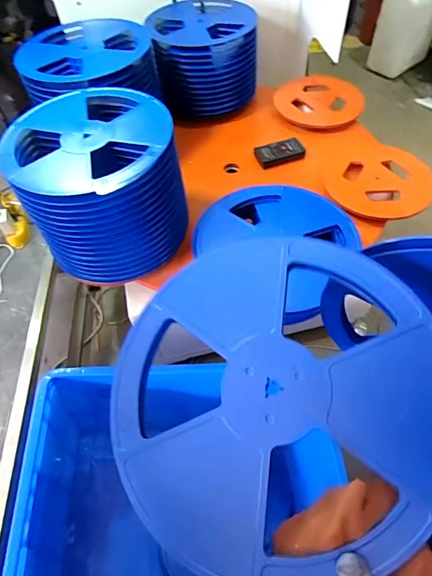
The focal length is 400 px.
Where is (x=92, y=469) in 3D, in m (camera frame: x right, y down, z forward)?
(-0.327, 0.478, 1.079)

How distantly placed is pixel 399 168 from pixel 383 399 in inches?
33.13

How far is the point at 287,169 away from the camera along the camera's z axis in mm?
1090

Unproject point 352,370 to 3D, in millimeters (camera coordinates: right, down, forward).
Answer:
(127, 77, 375)

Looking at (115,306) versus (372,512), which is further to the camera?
(115,306)

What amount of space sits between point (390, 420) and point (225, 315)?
18.2 cm

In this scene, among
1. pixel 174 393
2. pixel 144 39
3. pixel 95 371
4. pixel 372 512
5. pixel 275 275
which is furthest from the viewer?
pixel 144 39

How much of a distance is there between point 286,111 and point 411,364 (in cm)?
102.9

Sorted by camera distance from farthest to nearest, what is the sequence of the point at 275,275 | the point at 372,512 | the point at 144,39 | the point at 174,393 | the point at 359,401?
the point at 144,39
the point at 174,393
the point at 275,275
the point at 359,401
the point at 372,512

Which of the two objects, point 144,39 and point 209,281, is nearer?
point 209,281

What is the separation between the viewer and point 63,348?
4.614 ft

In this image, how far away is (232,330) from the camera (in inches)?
16.20

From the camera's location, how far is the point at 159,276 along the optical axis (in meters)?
0.898

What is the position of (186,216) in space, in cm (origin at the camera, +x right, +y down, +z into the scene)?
(-6.3, -15.3, 84.6)

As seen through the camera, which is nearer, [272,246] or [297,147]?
[272,246]

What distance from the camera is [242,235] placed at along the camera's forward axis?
32.04 inches

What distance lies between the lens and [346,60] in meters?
2.126

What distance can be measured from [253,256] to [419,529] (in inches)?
11.13

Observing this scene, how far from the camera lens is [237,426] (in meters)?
0.374

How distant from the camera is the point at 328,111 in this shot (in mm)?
1186

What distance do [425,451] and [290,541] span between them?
13.8cm

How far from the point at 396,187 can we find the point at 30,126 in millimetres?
847

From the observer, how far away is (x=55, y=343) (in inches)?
55.67
